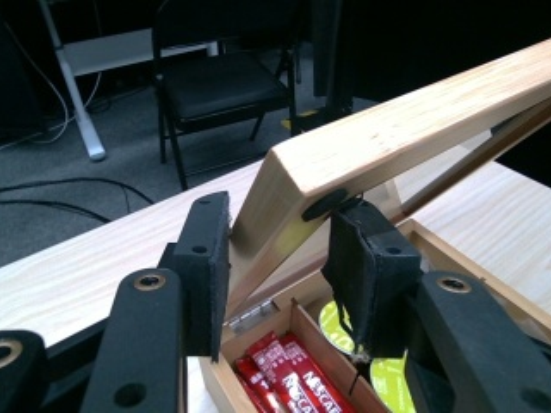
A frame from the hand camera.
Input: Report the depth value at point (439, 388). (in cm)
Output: I'd estimate 6.8 cm.
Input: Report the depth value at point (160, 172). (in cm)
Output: I'd estimate 157.2 cm.
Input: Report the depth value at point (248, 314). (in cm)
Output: I'd estimate 27.8 cm.
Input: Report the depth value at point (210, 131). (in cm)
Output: I'd estimate 184.1 cm.
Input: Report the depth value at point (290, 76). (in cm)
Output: I'd estimate 126.3 cm.
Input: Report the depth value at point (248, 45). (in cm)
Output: I'd estimate 262.0 cm.
